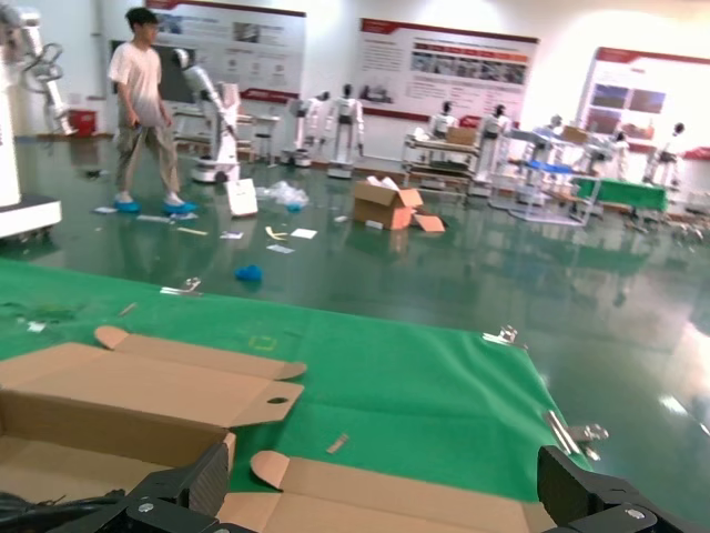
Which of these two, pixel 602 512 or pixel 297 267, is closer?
pixel 602 512

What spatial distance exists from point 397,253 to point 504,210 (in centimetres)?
275.6

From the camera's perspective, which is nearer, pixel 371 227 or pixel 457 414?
pixel 457 414

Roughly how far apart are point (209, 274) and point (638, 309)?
10.066 feet

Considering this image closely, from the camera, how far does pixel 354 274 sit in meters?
3.158

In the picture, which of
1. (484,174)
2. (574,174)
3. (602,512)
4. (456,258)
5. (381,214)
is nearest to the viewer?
(602,512)

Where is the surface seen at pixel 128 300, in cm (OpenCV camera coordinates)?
(-39.4, 5.3, 74.3)

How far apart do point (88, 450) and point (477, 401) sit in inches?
18.04

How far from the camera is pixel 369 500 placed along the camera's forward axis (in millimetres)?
411

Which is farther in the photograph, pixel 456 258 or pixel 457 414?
pixel 456 258

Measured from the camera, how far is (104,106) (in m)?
6.454

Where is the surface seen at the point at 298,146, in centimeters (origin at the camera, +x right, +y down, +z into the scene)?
(-87.9, -185.8, 654.9)

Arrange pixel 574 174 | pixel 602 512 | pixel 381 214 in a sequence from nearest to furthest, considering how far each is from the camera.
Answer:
pixel 602 512 < pixel 381 214 < pixel 574 174

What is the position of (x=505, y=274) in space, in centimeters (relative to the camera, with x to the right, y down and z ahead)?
(123.7, 4.5, 363.2)

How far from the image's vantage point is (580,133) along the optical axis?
5369mm

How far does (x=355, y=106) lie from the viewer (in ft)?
20.072

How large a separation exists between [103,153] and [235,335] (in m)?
6.396

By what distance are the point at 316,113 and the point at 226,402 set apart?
6.375 metres

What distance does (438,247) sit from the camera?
4128 mm

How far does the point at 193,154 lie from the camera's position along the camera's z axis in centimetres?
631.7

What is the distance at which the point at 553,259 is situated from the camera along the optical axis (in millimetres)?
4126

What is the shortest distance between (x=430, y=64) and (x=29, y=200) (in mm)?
5150

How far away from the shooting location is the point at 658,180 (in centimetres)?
579.9
